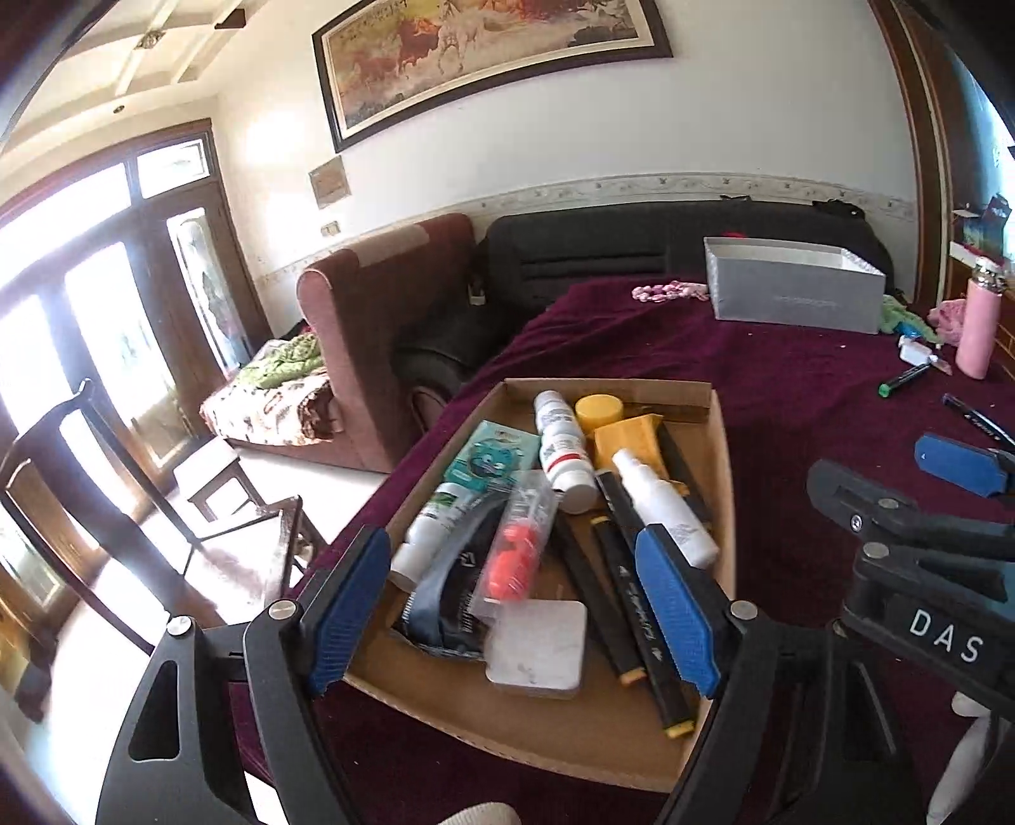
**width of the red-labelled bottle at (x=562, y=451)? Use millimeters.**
34 mm, roughly.

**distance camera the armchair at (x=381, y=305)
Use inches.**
The armchair at (x=381, y=305) sits about 51.2 in away.

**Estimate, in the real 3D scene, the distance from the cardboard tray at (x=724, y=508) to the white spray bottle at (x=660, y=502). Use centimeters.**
Roughly 4.3 cm in a straight line.

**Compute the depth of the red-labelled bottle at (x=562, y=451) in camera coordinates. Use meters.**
Somewhere near 0.269 m.

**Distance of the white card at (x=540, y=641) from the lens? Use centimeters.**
About 16.9 cm.

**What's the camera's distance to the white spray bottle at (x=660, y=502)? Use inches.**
Roughly 8.5 in from the viewpoint.

